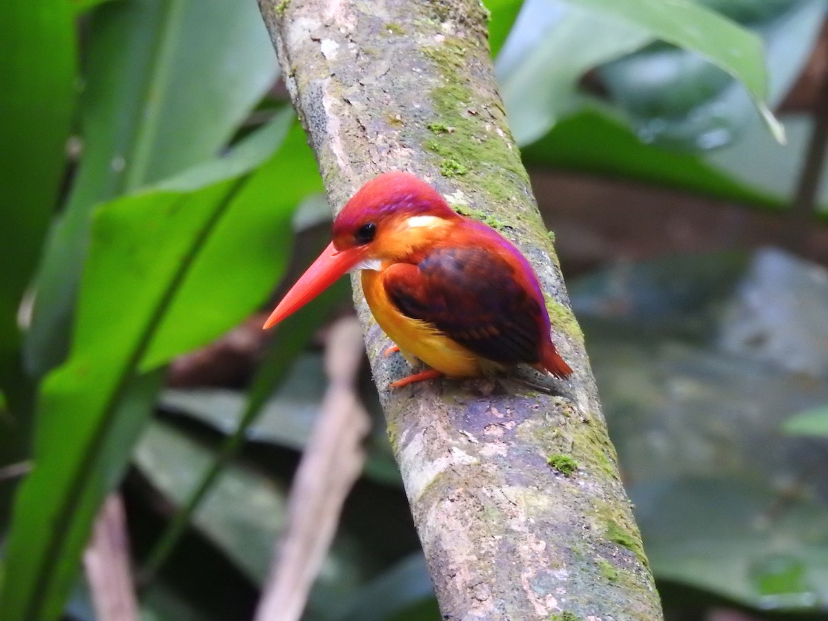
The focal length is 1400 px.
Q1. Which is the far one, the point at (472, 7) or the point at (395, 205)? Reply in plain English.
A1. The point at (472, 7), I'd say.

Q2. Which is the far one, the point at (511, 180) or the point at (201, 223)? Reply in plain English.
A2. The point at (201, 223), I'd say.

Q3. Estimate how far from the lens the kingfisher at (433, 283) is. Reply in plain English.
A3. The depth is 41.5 cm.

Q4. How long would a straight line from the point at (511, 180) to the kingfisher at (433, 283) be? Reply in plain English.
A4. I get 7.0 cm.

